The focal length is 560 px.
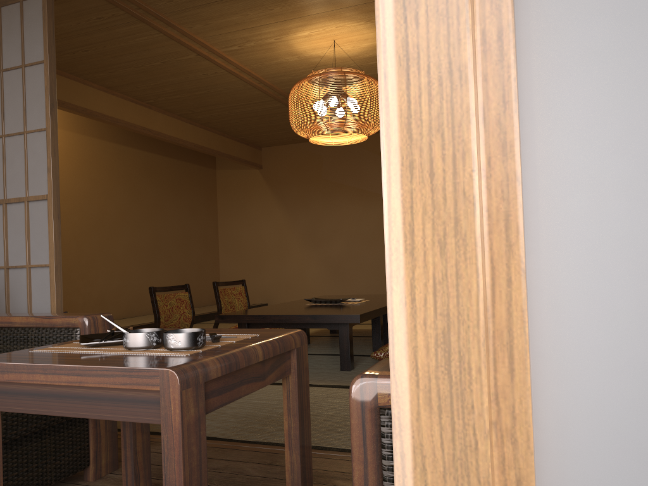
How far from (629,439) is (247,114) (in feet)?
17.0

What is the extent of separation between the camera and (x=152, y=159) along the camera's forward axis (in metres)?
7.51

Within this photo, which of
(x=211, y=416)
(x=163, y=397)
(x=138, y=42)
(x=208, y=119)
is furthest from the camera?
(x=208, y=119)

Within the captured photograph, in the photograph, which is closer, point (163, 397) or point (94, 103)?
point (163, 397)

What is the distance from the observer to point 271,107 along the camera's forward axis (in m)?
6.52

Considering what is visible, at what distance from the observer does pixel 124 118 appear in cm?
583

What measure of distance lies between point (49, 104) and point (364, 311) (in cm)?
209

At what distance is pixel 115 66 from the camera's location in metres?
5.01

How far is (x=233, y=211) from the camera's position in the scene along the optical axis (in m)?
8.87

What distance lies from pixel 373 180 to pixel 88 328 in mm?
6545

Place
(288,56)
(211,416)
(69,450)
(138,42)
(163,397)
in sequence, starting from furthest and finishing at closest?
(288,56)
(138,42)
(211,416)
(69,450)
(163,397)

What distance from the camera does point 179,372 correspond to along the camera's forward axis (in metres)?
0.93

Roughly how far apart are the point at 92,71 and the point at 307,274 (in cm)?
427

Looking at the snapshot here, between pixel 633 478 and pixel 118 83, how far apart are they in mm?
5307

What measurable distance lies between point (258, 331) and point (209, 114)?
573cm

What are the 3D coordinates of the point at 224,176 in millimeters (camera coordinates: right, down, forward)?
(-1575, -1241, 8926)

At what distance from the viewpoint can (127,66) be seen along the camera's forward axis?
502 cm

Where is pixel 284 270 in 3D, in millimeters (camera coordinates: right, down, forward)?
(-602, 248, 8545)

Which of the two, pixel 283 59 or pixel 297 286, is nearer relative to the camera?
pixel 283 59

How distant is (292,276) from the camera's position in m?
8.50

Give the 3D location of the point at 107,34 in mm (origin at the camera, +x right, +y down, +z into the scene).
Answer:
(-1674, -1697, 4333)

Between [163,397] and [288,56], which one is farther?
[288,56]

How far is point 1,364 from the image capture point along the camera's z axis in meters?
1.07
